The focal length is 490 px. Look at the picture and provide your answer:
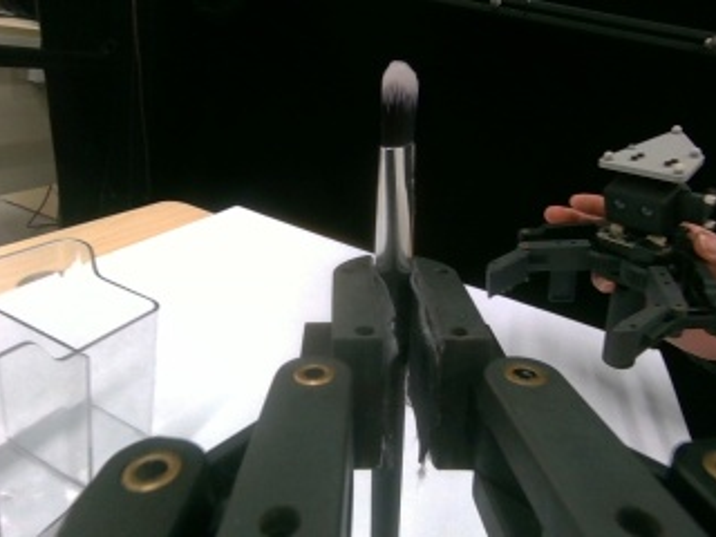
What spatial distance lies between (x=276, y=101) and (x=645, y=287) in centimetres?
110.0

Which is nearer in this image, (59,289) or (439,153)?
(59,289)

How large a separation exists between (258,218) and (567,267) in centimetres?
36.5

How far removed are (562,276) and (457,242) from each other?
0.820 meters

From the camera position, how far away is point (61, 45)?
109.8 cm

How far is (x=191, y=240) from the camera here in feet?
1.636

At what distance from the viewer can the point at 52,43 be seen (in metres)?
1.082

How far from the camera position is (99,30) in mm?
1162

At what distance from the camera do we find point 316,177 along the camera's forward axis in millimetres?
1259

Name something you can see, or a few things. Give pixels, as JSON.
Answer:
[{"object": "brush", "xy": [397, 168]}]

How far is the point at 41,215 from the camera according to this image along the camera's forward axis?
6.007 feet

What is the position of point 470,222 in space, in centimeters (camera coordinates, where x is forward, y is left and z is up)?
(115.1, -26.6, 10.8)

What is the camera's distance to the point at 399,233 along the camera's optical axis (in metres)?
0.098

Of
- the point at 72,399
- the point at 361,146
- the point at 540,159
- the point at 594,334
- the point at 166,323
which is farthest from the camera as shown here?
the point at 361,146

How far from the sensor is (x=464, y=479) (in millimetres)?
287

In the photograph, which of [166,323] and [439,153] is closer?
[166,323]

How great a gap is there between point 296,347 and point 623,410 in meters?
0.262

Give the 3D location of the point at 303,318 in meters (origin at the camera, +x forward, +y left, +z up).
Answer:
(0.406, 0.046, -0.042)
